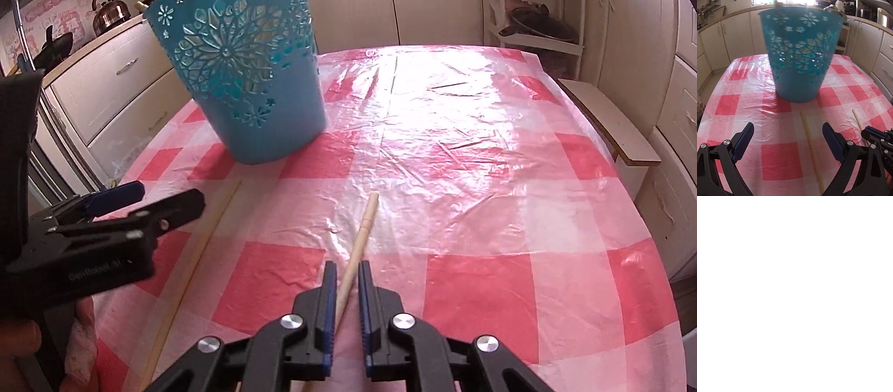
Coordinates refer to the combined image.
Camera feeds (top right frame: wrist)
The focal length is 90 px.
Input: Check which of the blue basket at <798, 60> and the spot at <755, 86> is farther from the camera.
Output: the spot at <755, 86>
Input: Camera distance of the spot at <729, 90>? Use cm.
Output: 18.8 centimeters
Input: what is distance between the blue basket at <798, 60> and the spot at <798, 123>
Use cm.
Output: 9.9 centimeters
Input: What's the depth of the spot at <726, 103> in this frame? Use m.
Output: 0.162 meters
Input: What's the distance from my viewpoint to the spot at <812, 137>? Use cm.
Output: 13.6 centimeters
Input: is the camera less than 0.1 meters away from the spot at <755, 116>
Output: no
